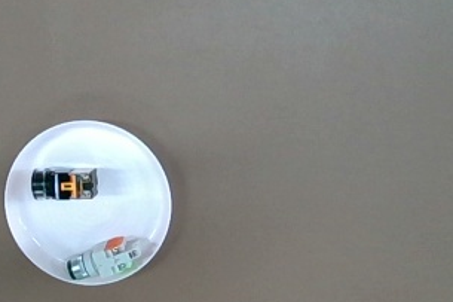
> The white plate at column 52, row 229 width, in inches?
About 7.2in across.
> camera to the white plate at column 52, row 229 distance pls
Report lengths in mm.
Estimated at 650mm.
